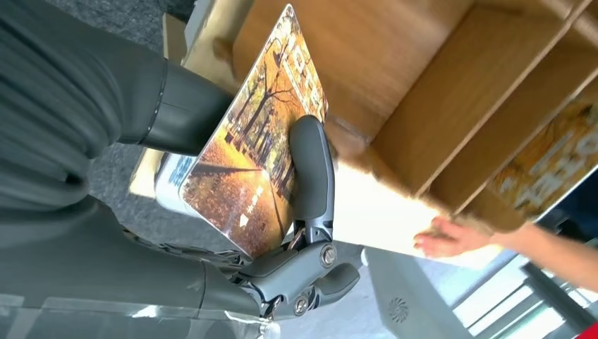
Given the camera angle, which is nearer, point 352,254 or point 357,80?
point 357,80

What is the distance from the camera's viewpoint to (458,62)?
0.157 meters

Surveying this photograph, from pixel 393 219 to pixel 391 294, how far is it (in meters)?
0.995

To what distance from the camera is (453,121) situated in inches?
5.89

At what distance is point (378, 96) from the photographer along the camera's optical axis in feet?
0.593

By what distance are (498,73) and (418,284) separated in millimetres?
1218

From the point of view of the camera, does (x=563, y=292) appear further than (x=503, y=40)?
Yes

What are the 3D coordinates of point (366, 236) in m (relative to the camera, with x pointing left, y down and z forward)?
(-0.077, 0.072, 0.345)

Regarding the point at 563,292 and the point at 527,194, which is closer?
the point at 527,194

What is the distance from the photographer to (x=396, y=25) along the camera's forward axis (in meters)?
0.162

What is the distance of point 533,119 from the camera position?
0.460ft

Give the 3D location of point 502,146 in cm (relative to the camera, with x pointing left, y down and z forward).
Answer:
(-10.0, -1.3, 14.8)

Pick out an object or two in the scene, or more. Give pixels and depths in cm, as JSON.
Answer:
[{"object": "similar picture card", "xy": [557, 159], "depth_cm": 12.2}]

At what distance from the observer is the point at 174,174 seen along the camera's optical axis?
172mm

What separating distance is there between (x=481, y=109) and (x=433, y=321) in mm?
1123

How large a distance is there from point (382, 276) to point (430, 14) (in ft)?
4.096

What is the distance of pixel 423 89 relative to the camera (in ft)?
0.562

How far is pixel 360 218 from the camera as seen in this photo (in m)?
0.321
